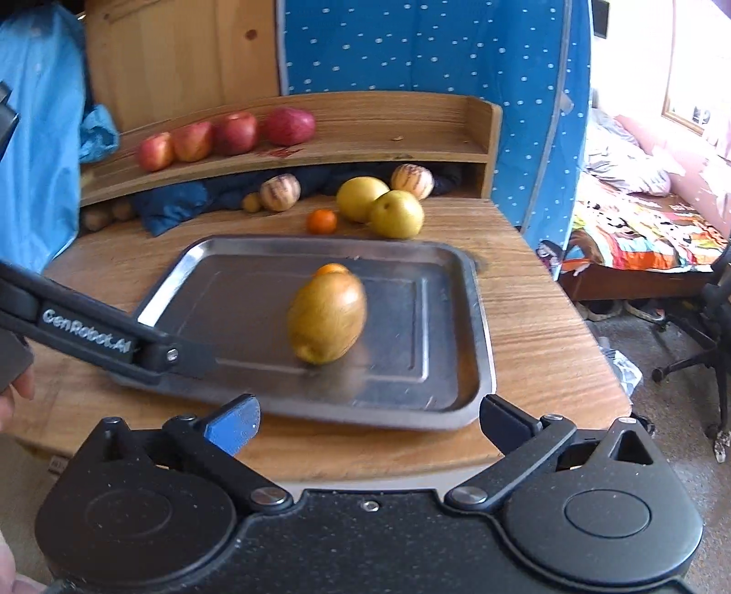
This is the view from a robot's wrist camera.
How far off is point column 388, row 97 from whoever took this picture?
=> 17.1 inches
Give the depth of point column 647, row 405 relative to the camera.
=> 37.2 inches
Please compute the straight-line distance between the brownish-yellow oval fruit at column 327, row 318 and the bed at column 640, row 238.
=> 54.0 inches
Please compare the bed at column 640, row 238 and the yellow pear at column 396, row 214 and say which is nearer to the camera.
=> the yellow pear
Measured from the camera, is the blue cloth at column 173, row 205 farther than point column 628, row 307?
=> no
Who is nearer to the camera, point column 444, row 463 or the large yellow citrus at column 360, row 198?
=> point column 444, row 463
